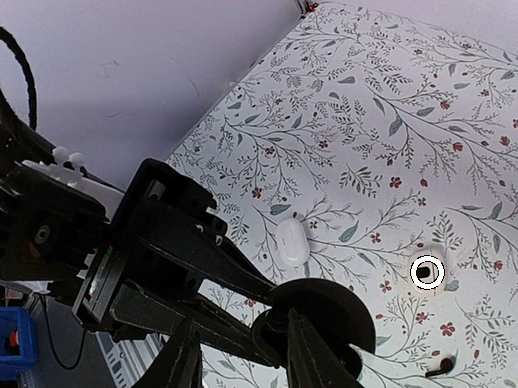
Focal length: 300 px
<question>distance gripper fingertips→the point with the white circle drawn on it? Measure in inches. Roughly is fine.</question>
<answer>11 inches.</answer>
